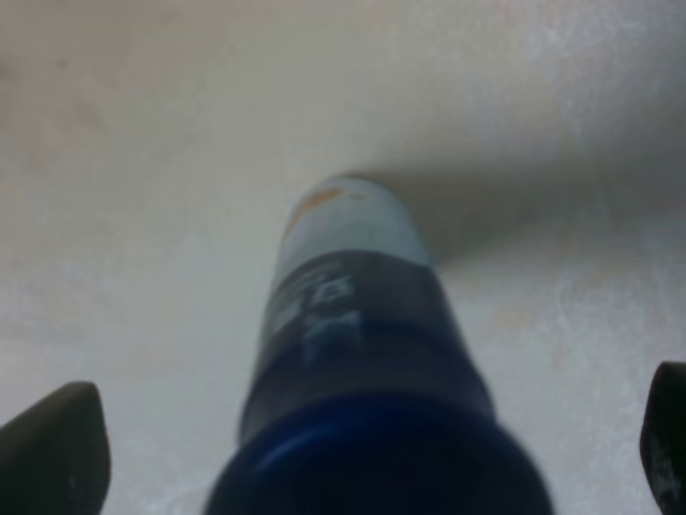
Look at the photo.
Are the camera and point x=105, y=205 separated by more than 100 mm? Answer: Yes.
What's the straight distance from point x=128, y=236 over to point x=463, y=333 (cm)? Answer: Estimated: 13.9 cm.
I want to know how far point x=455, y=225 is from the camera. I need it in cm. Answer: The camera is 25.6 cm from point x=455, y=225.
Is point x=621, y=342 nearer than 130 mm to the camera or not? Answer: No.
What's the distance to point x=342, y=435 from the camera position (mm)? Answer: Maybe 84 mm.
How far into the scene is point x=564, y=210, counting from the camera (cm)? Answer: It's about 25.5 cm away.
